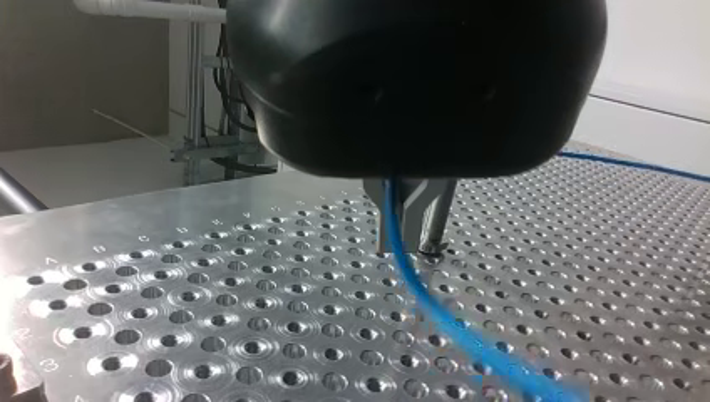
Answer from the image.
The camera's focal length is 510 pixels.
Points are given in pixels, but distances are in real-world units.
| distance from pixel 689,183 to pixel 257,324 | 21.5 inches |
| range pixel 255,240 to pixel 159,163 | 85.2 inches |
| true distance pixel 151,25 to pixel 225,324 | 99.3 inches |
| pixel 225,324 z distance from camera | 7.5 inches |
